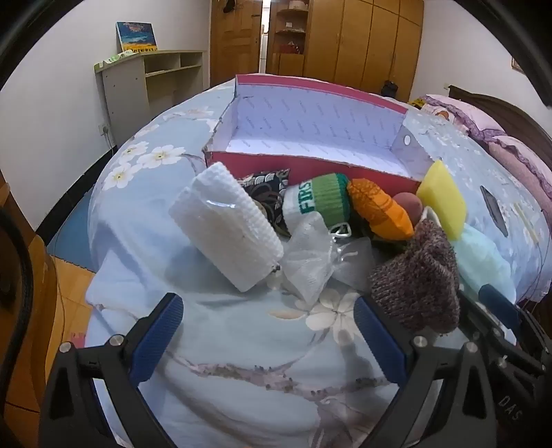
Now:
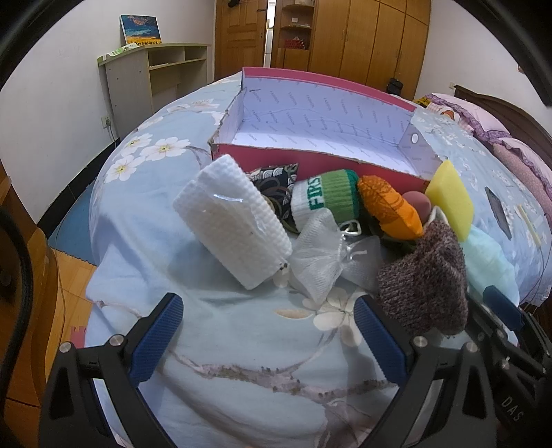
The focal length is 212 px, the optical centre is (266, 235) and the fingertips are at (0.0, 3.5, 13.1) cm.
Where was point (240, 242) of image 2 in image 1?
[233, 246]
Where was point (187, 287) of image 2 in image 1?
[184, 291]
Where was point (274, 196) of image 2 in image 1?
[266, 201]
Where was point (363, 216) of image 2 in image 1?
[354, 218]
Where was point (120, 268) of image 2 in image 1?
[119, 273]
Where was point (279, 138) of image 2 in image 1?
[272, 144]
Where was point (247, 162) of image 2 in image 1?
[239, 169]
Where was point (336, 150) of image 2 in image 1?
[328, 154]
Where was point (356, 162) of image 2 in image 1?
[347, 165]
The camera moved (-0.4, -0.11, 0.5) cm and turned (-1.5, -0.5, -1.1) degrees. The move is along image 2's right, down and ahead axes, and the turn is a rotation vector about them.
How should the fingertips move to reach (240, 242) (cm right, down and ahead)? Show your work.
Match in image 1: (233, 246)
Lens distortion: small
Without the rotation = (233, 246) rotated by (1.5, 0.5, 1.1) degrees = (235, 240)
Parallax in x = 235 - 240 = -5 px, too small to triangulate
Depth ≈ 12.8 cm
Right of the camera = (x - centre x) * depth / focal length = (240 - 266) * 12.8 / 212 = -1.6 cm
Down from the camera = (y - centre y) * depth / focal length = (242 - 235) * 12.8 / 212 = 0.4 cm
From the fingertips = (right, down, depth) - fingertips = (-1.6, 0.4, 12.8) - (0.0, 3.5, 13.1) = (-1.6, -3.1, -0.3) cm
Between the fingers? no
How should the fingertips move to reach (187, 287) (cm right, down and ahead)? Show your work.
Match in image 1: (184, 291)
Lens distortion: small
Without the rotation = (184, 291) rotated by (1.5, 0.5, 1.1) degrees = (186, 283)
Parallax in y = 283 - 287 = -4 px, too small to triangulate
Depth ≈ 13.8 cm
Right of the camera ≈ -5.5 cm
Down from the camera ≈ 3.7 cm
From the fingertips = (right, down, depth) - fingertips = (-5.5, 3.7, 13.8) - (0.0, 3.5, 13.1) = (-5.5, 0.2, 0.7) cm
Between the fingers? no
